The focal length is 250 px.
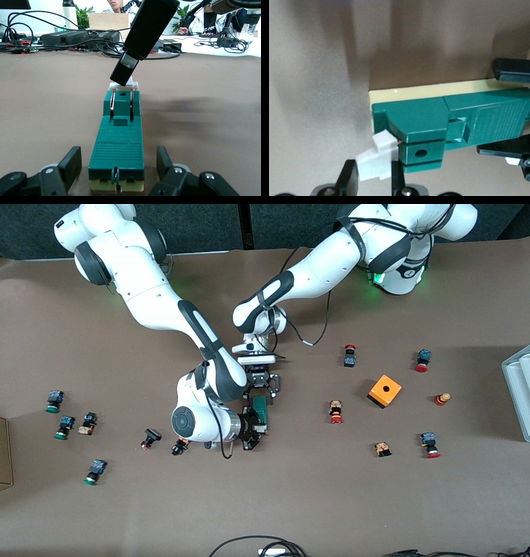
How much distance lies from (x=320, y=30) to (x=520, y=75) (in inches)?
5.37

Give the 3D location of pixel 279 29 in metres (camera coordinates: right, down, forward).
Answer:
(-0.073, -0.042, 0.144)

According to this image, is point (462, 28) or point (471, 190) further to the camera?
point (471, 190)

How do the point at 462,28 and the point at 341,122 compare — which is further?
the point at 341,122

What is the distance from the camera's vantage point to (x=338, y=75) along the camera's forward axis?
0.171 metres

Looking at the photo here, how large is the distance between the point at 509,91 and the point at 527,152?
6.6cm

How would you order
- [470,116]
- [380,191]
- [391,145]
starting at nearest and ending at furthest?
[391,145] → [470,116] → [380,191]

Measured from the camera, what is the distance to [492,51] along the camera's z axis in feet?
0.600

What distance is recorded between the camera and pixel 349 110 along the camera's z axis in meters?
0.192

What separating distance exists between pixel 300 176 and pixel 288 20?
0.150m

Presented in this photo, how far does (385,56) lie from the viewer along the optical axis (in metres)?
0.168

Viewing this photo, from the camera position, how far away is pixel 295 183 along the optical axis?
23.3 centimetres

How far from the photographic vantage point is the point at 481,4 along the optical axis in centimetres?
15.8

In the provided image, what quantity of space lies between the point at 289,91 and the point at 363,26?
71 mm

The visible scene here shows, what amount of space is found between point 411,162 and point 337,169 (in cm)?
9.3

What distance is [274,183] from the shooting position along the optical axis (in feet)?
0.746

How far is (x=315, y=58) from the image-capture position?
16.0cm

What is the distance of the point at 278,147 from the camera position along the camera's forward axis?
0.659 feet

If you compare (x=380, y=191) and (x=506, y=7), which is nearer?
(x=506, y=7)

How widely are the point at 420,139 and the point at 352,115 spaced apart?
0.063 metres

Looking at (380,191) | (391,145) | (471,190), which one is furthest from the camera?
(471,190)

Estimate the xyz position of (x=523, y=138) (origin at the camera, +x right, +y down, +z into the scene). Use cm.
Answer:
(11.2, 3.7, 22.8)

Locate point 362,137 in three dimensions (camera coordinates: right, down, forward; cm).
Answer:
(-3.2, 3.4, 21.3)
